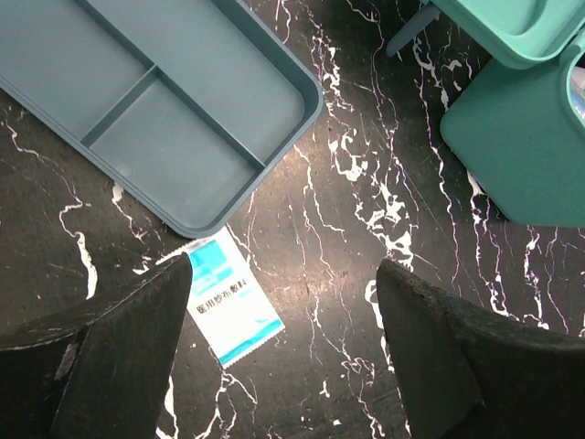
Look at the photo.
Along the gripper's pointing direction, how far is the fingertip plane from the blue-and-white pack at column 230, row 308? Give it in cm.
5.0 cm
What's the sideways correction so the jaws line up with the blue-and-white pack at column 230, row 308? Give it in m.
left 0.043 m
